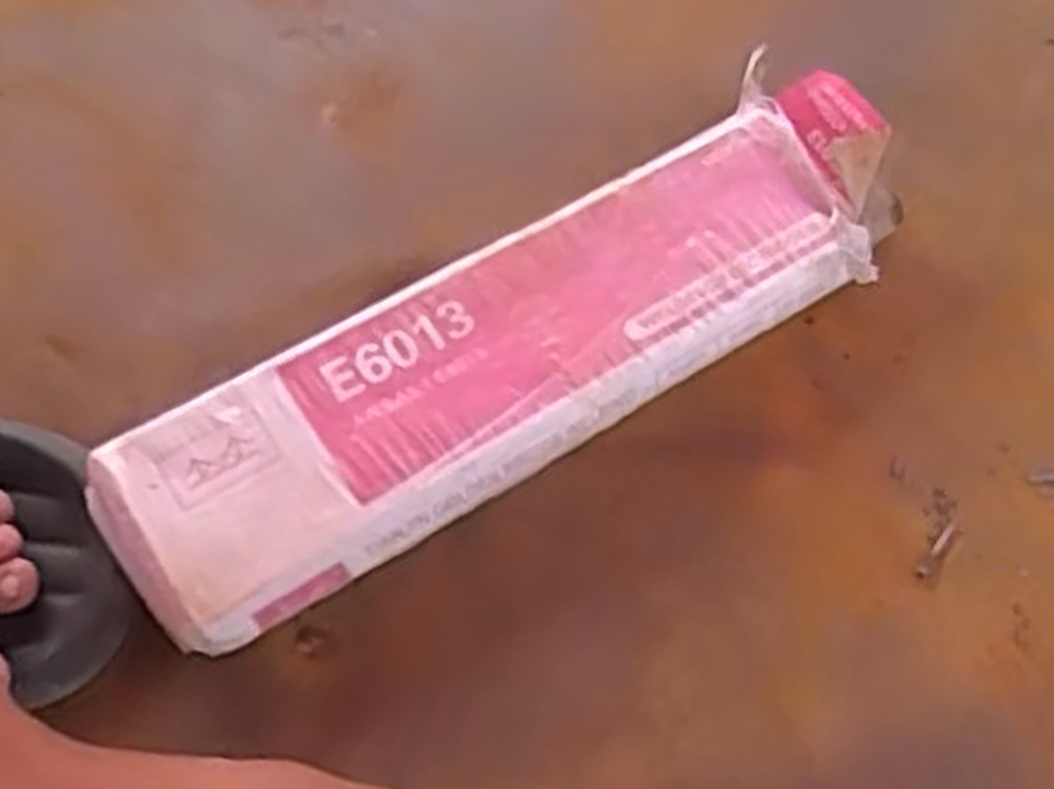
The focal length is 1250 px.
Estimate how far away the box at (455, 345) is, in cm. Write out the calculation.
Edge pixels: (129, 580), (884, 120)
True size ≈ 35.4 cm
Apparent size = √((884 - 129)² + (580 - 120)²) = 884 px
Distance from the camera = focal length × true size / apparent size = 1250 × 35.4 / 884 = 50.1 cm
